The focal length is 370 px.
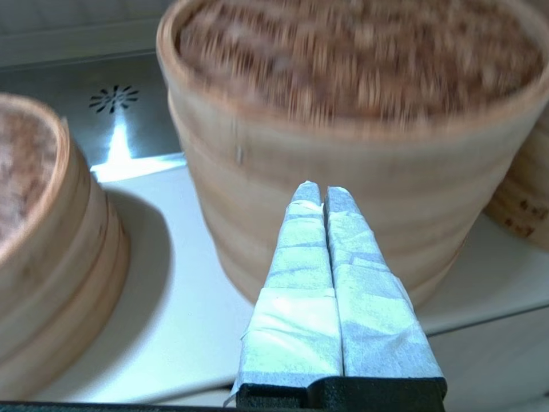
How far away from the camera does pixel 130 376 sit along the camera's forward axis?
1.069 ft

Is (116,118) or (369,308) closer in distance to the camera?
(369,308)

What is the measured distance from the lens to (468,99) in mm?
199

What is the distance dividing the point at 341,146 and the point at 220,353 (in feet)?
0.787

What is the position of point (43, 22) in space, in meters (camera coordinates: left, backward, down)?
(0.434, -0.716, -0.345)

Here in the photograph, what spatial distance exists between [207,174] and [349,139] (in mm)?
107

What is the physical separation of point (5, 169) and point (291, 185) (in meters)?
0.250

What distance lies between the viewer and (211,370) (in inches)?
12.84

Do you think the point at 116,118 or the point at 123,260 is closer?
the point at 123,260

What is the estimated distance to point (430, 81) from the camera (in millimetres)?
208

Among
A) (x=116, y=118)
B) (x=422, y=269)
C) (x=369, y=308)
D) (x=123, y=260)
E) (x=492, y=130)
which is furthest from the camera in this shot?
(x=116, y=118)

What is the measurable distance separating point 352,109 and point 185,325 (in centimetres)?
26.0

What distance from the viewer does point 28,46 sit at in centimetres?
73.3

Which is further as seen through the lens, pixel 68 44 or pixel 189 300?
pixel 68 44

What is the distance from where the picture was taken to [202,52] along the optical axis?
0.246 meters

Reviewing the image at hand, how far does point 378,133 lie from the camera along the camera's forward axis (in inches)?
6.79

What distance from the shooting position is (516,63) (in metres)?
0.221

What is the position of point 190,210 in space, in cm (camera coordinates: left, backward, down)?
(10.0, -45.1, 0.5)

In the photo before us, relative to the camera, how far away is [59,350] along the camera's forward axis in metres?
0.313

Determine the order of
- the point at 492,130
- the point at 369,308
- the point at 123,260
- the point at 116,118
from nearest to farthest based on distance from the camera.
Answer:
the point at 369,308 < the point at 492,130 < the point at 123,260 < the point at 116,118

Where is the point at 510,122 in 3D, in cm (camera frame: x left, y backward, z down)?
(-12.0, -18.3, -4.2)

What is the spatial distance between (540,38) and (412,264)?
0.566 ft

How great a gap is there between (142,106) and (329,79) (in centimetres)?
47.8
